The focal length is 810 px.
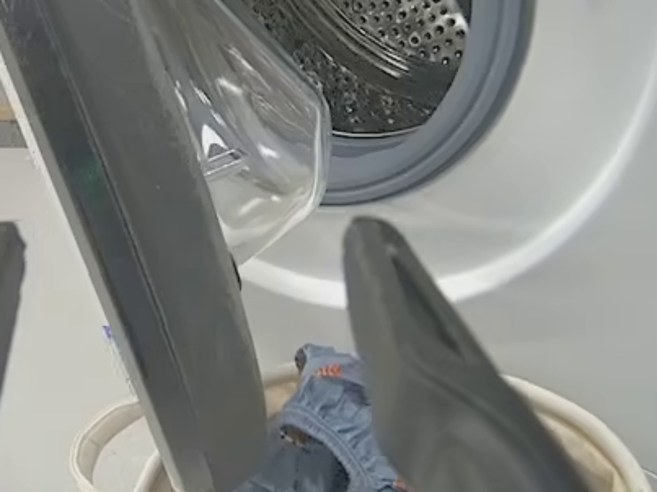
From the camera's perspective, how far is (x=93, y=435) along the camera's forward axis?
0.663 meters

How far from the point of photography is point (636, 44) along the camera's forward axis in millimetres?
433

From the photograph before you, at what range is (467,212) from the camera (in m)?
0.552

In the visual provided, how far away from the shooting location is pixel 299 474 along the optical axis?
0.508 m

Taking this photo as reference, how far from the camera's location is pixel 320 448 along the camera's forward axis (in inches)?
19.45

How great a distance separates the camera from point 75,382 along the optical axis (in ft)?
3.392

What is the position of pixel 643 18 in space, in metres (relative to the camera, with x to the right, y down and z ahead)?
(0.156, -0.115, 0.423)

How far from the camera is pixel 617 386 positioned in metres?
0.551

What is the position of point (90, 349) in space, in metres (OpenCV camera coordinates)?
(-0.325, 0.143, 1.082)

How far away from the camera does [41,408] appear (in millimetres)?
997

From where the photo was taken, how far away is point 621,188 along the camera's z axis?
0.467 m

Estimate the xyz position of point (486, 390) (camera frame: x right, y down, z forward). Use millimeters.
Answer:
(14, 13, 82)

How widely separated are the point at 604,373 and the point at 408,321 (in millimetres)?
490
